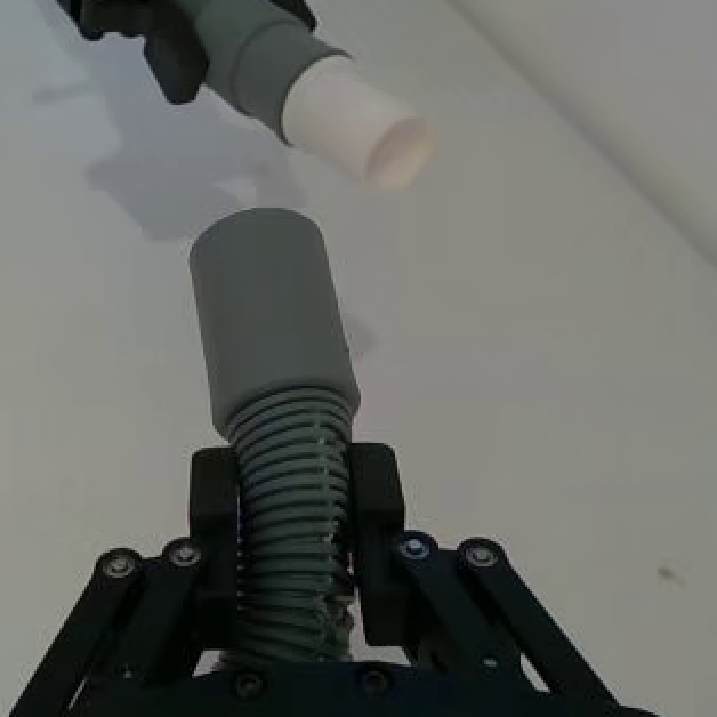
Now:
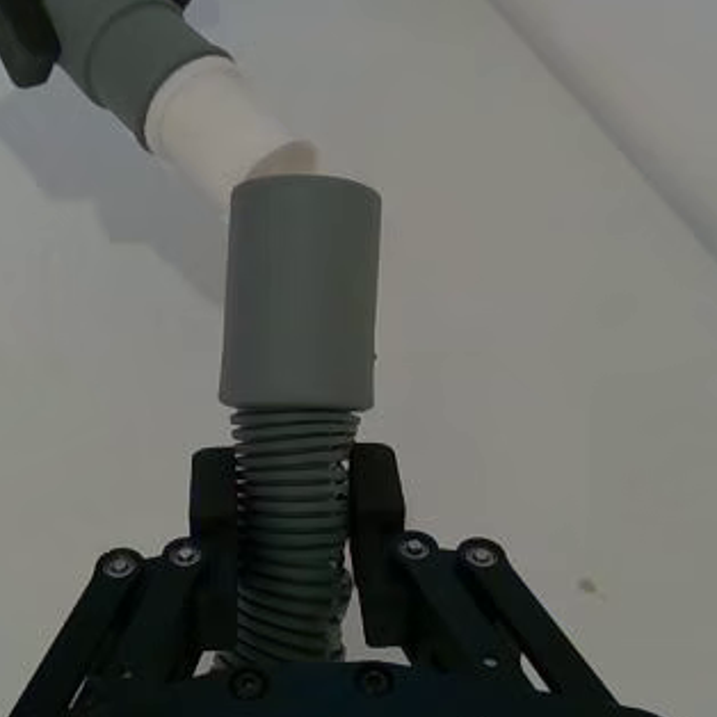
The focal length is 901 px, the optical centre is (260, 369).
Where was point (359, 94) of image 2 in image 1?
[430, 168]
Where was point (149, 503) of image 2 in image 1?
hidden
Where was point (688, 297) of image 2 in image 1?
out of view
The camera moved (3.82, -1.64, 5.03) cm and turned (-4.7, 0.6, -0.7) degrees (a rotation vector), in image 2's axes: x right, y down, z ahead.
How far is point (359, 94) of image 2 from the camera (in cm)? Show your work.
Same point in image 1: (430, 168)
Lens distortion: small
With the camera's turn undone = (430, 168) rotated by (4.7, -0.6, 0.7) degrees = (427, 91)
Parallax in x = 427 - 359 = 68 px
Pixels from centre = 427 - 260 = 167 px
Depth = (focal length * move right - pixels from centre * move ahead) / parallax = (901 * 3.82 - 167 * 5.03) / 68 = (3441.82 - 840.01) / 68 = 2601.81 / 68 = 38.3 cm
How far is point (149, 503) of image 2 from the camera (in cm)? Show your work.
Same point in image 1: hidden, so can't triangulate
Depth: about 24.9 cm
